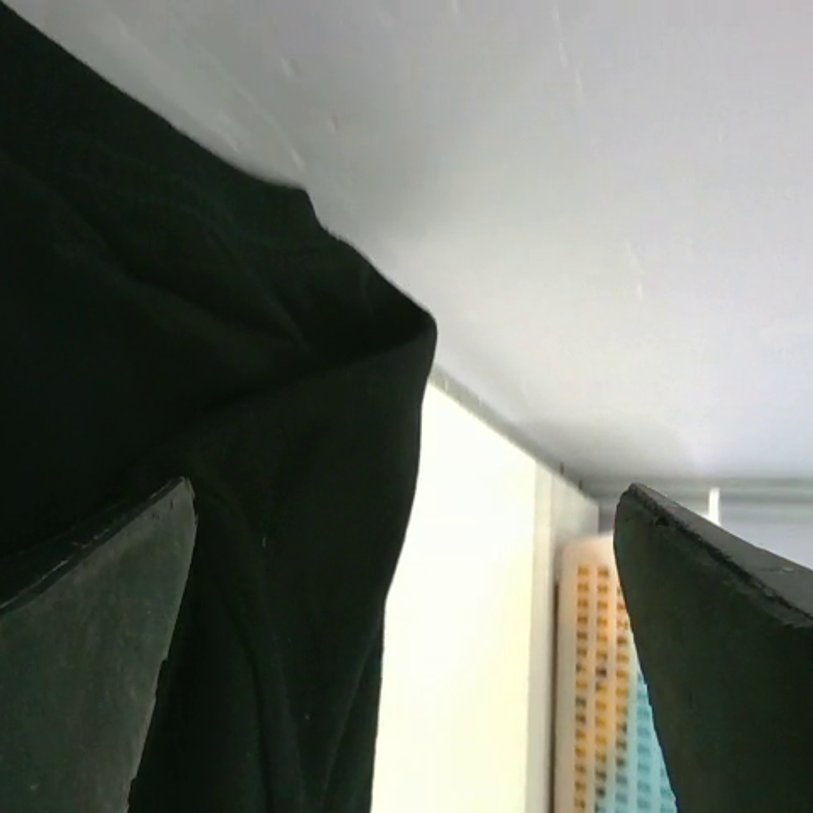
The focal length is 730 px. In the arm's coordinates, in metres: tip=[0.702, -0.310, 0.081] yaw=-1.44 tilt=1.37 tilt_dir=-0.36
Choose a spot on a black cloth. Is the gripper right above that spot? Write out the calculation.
Black cloth: pixel (16, 317)
Spot straight below the gripper: (259, 503)
Offset right in the picture ≈ -0.057 m
Offset up in the picture ≈ 0.029 m
Picture right, in the arm's axes = (cos(yaw), sin(yaw)) = (cos(-1.44), sin(-1.44)) = (0.130, -0.991)
Picture up, in the arm's axes = (-sin(yaw), cos(yaw)) = (0.991, 0.130)
Move = offset right · picture right + offset up · picture up = -0.057 · (0.130, -0.991) + 0.029 · (0.991, 0.130) = (0.021, 0.060) m
New position = tip + move = (0.702, -0.310) + (0.021, 0.060) = (0.723, -0.250) m
Distance to move = √(0.021² + 0.060²) = 0.064 m
Lined up (within 0.02 m)? 0.064 ≥ 0.02, so no
